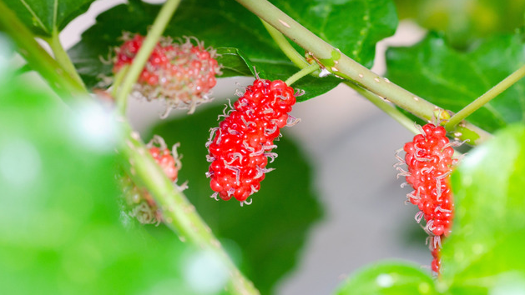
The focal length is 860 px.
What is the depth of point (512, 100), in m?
0.22
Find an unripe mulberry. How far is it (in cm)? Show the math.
Location: (431, 183)
Edges: (426, 125), (437, 270)
Size in the image = √((437 - 426)² + (270 - 125)²) = 145 px
Actual size ≈ 2.6 cm
Depth = focal length · actual size / size in the image = 860 · 2.6 / 145 = 15.4 cm
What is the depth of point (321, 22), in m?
0.19
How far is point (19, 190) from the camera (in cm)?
10.5
